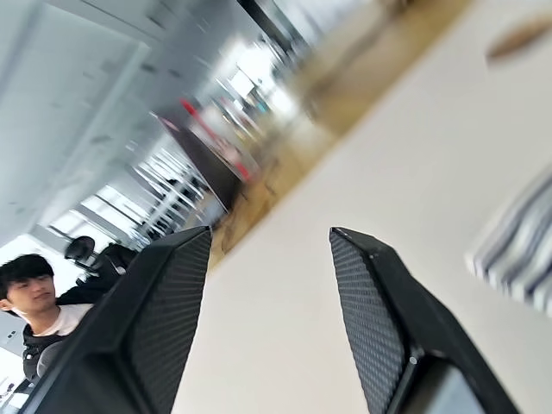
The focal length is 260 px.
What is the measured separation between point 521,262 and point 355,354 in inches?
3.14

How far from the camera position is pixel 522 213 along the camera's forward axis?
0.115 m

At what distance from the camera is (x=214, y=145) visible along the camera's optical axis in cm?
53.7

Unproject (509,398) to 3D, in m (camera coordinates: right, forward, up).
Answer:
(0.038, 0.042, -0.029)

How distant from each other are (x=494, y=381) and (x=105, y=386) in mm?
71

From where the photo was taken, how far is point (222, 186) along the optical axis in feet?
1.827

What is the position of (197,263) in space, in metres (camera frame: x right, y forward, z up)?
(-0.026, 0.086, -0.014)

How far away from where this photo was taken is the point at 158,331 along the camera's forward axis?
6.1 centimetres

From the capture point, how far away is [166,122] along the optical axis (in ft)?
1.559

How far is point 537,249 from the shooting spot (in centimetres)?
10.0

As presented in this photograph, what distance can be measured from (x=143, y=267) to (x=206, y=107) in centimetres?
54.3

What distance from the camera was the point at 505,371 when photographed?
0.293 feet

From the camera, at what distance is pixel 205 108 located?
53.5 centimetres

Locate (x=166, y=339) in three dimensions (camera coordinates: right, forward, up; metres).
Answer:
(-0.027, 0.065, -0.029)

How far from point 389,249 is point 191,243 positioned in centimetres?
5.8

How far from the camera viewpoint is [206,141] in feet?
1.754

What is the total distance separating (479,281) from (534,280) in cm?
2.0
